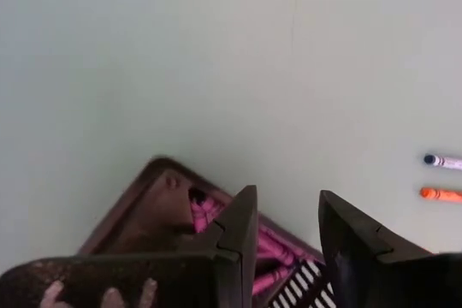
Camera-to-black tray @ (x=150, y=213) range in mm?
168 mm.
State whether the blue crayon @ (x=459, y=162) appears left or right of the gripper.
My answer: right.
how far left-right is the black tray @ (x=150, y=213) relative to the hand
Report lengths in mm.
79 mm to the left.
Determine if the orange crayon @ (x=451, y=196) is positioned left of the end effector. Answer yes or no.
no
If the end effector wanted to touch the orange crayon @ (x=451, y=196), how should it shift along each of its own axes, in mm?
It's 159 mm to the right, 66 mm down and 125 mm forward in the gripper's frame.
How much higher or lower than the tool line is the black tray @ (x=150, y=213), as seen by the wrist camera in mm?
36 mm down.
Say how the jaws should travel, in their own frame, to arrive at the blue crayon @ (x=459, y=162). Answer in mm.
The hand-frame displacement from the fingertips to the blue crayon @ (x=459, y=162) is 160 mm to the right, 34 mm down and 127 mm forward.
